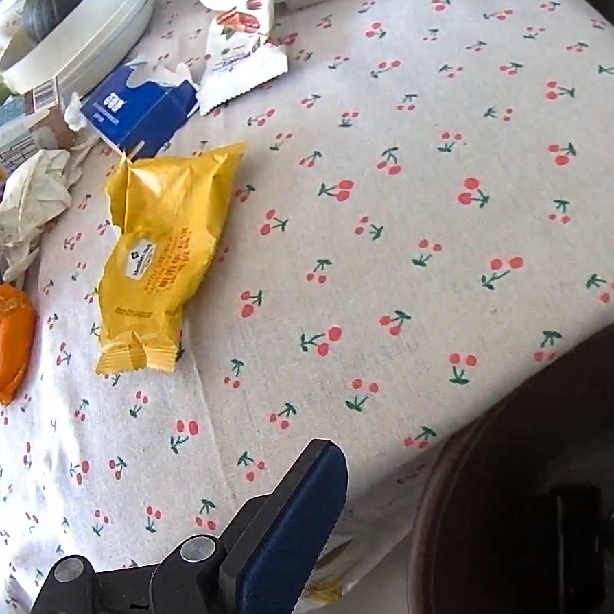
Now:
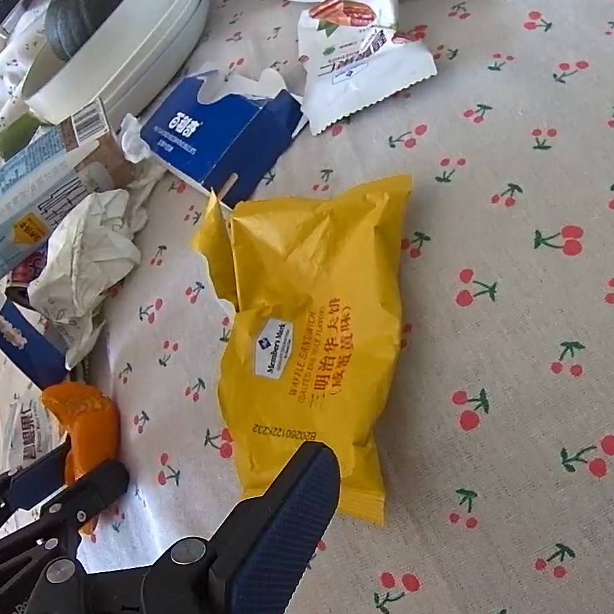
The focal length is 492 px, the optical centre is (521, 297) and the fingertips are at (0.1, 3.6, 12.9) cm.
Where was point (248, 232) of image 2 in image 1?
[139, 179]
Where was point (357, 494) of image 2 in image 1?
[162, 352]
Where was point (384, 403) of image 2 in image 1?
[194, 292]
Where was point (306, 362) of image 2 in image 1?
[158, 270]
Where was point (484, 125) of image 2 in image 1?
[312, 110]
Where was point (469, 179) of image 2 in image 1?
[290, 148]
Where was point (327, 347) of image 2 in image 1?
[174, 260]
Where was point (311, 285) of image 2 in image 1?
[173, 218]
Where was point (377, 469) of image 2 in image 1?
[177, 332]
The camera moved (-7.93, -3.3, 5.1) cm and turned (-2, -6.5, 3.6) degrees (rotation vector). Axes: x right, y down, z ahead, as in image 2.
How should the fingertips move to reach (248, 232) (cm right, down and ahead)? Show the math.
In image 1: (139, 179)
Lens distortion: too large to triangulate
Depth ≈ 16.8 cm
Right of the camera ≈ -10.6 cm
Down from the camera ≈ -2.5 cm
Offset = (right, down, depth) - fingertips = (-10.6, -2.5, 16.8) - (0.1, 3.6, 12.9) = (-10.7, -6.1, 3.9) cm
Would closing now pinch that exact spot? no
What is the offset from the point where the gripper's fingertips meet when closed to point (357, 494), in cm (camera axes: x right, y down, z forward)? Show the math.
In image 1: (162, 352)
Lens distortion: noticeable, but triangulation still works here
With the camera's turn undone = (162, 352) rotated by (2, 6.5, -3.6) degrees = (246, 350)
Disparity in y = 350 - 494 = -144 px
Pixels from centre = 350 - 297 = 53 px
Depth = (focal length · move down - pixels from centre · move ahead) / disparity = (492 · (-3.3) - 53 · 5.1) / (-144) = (-1623.6 - 270.3) / (-144) = -1893.9 / (-144) = 13.2 cm
Right of the camera ≈ -4.9 cm
Down from the camera ≈ 5.8 cm
Offset = (right, down, depth) - fingertips = (-4.9, 5.8, 13.2) - (0.1, 3.6, 12.9) = (-5.0, 2.2, 0.3) cm
Would closing now pinch that exact spot? no
